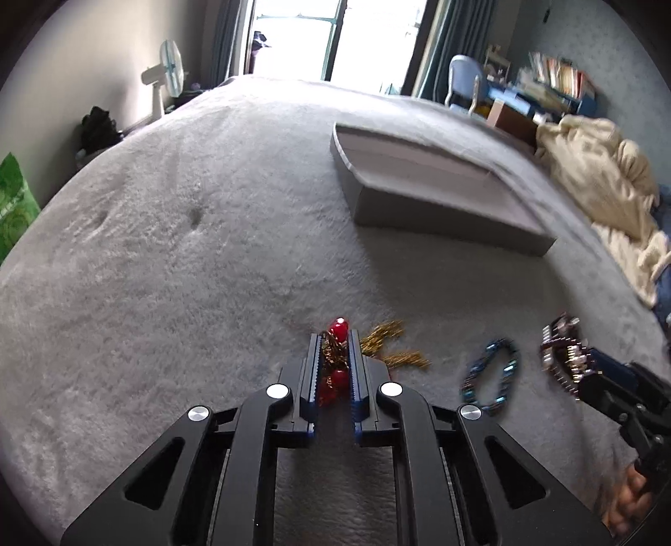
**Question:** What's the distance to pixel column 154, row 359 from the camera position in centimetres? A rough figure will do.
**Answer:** 10 cm

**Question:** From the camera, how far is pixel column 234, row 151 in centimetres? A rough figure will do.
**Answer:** 27 cm

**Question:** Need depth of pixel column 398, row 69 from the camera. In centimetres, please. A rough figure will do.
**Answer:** 191 cm

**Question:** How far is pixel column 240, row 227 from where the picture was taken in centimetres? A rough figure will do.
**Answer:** 18 cm

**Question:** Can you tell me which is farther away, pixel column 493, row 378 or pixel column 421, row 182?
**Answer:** pixel column 421, row 182

